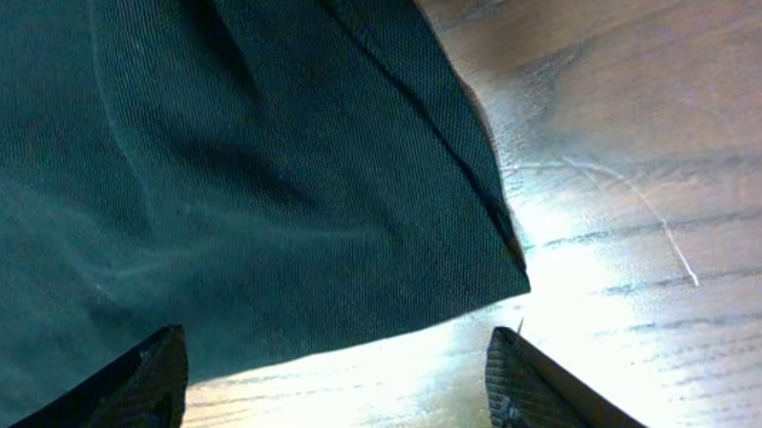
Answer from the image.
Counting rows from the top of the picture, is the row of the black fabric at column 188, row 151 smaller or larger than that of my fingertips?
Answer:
smaller
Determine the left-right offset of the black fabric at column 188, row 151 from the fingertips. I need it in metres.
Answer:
0.047 m to the left
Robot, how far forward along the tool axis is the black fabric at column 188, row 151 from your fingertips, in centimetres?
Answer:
6.7 cm
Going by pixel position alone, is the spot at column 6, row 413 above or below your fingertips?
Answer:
below
